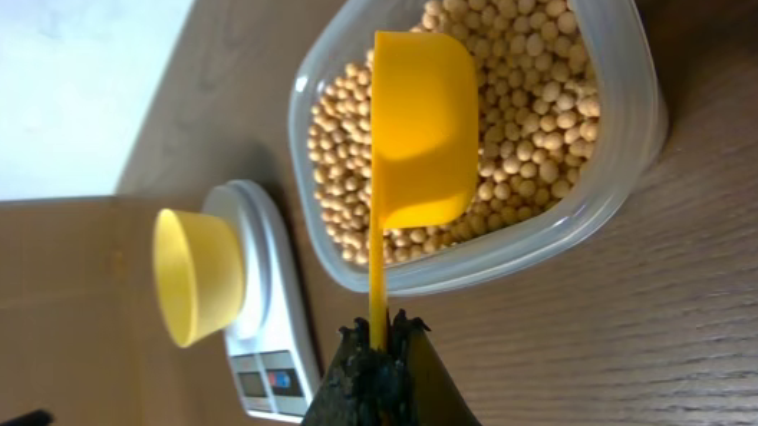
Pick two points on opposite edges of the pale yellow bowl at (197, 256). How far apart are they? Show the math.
Physical span ~ 9.9 cm
Edges: (193, 214), (205, 335)
Apparent span = sqrt((205 - 193)**2 + (335 - 214)**2) = 122 px
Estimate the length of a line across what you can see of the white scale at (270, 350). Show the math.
Physical span ~ 21.4 cm
Edges: (231, 181), (286, 420)
Apparent span = sqrt((286 - 231)**2 + (420 - 181)**2) = 245 px
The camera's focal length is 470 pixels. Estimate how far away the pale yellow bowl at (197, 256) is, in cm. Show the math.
Depth = focal length * physical span / apparent span = 470 * 9.9 / 122 = 38.1 cm
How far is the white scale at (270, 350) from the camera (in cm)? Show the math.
Depth = focal length * physical span / apparent span = 470 * 21.4 / 245 = 41.1 cm
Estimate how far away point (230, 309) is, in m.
0.383
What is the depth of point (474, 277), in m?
0.155
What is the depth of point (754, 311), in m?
0.150
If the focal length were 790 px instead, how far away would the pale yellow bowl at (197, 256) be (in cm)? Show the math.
Depth = focal length * physical span / apparent span = 790 * 9.9 / 122 = 64.1 cm
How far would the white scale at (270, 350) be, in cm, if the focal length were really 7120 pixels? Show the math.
Depth = focal length * physical span / apparent span = 7120 * 21.4 / 245 = 621.9 cm
